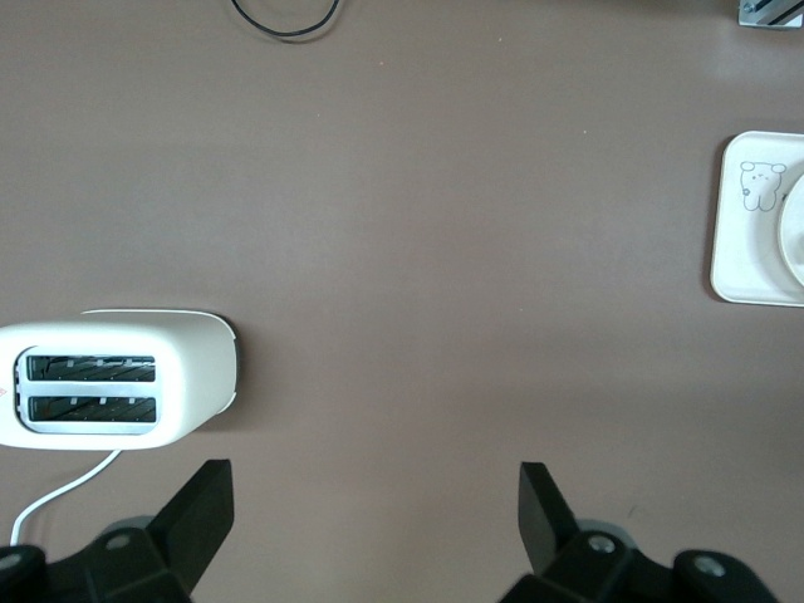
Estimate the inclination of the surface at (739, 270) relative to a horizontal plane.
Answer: 0°
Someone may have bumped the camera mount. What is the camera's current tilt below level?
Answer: 87°
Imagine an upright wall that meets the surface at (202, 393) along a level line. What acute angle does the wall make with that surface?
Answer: 3°
